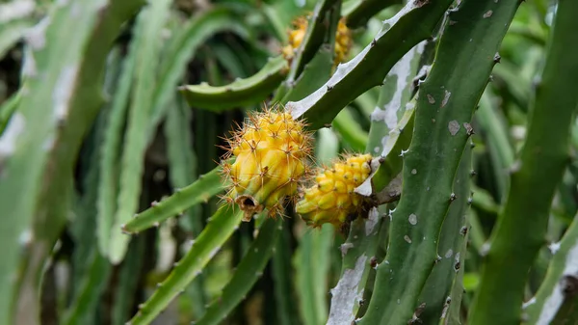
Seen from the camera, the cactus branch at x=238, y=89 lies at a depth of 906 mm.
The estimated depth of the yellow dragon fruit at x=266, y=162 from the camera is 705 mm.
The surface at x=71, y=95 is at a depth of 581 mm.
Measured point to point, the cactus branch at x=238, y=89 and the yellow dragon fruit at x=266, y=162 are 217 mm apart.
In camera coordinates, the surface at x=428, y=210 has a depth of 696 mm.
